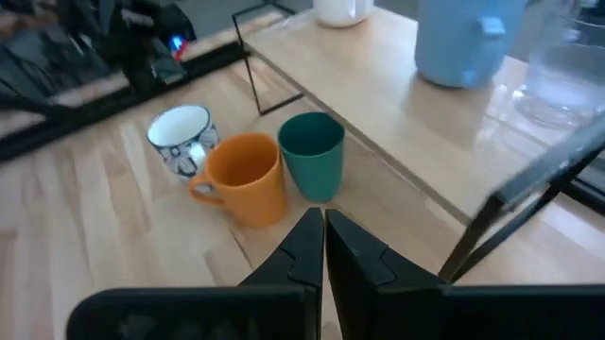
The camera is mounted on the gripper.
Which of the point at (383, 213) and the point at (482, 134) is at the greater distance from the camera? The point at (383, 213)
What's the camera depth reading for the point at (302, 131)? [centimeters] 39.5 cm
Compute the depth of the point at (19, 181) in camera coordinates. [centimeters] 53.2 cm
The point at (25, 109) or the point at (322, 167): which one is nearer the camera? The point at (322, 167)
Compute the depth of the point at (367, 59) in camera coordinates. [centimeters] 36.7 cm
I'd like to know the distance between the point at (19, 181) and the point at (322, 167). [centimeters] 54.6 cm
How distant is the point at (25, 109) from the point at (383, 213)? [centimeters] 63.1 cm
Say how far the point at (302, 131) is from the point at (482, 134). [centimeters] 20.4 cm
